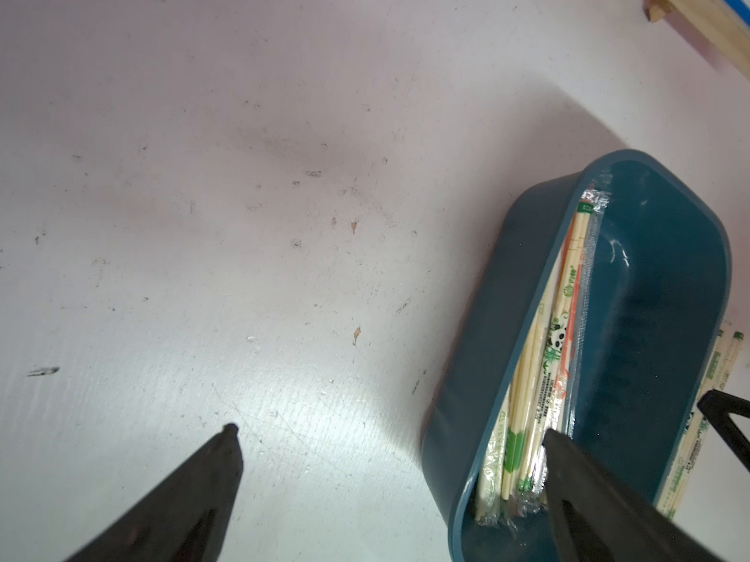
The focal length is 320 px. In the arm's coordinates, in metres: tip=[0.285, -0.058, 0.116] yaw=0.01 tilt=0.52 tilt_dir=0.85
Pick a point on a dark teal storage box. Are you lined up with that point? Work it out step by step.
Dark teal storage box: at (661, 265)
Where the gripper would land: (325, 346)
Offset right in the image ≈ 0.257 m
Offset up in the image ≈ 0.041 m
Image right, in the arm's axes = (cos(yaw), sin(yaw)) = (cos(0.01), sin(0.01)) = (1.000, 0.010)
Image up, in the arm's axes = (-sin(yaw), cos(yaw)) = (-0.010, 1.000)
Move = offset right × image right + offset up × image up = 0.257 × (1.000, 0.010) + 0.041 × (-0.010, 1.000) = (0.257, 0.044) m
New position = tip + move = (0.285, -0.058) + (0.257, 0.044) = (0.542, -0.014) m
Distance to move = √(0.257² + 0.044²) = 0.261 m
Lined up (within 0.02 m)? 0.261 ≥ 0.02, so no
